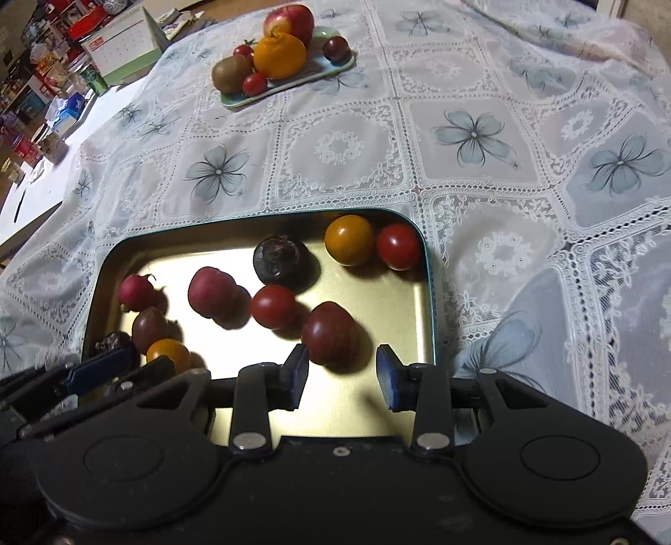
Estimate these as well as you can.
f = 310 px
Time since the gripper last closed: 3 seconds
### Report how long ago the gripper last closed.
The gripper last closed 3 seconds ago.

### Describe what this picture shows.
A black gripper reaches toward a shiny gold tray of small red, dark and orange produce on a lace-patterned tablecloth, with a small plate of fruit and a cluttered white surface behind it.

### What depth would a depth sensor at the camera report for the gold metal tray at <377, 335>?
22.3 cm.

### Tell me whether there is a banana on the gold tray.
No, there isn't.

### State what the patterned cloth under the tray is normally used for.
Covering and protecting a table.

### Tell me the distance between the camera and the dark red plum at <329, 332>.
19.7 cm.

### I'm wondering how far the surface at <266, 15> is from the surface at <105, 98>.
71.6 cm.

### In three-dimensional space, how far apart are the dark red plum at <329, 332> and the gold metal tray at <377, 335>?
4.3 cm.

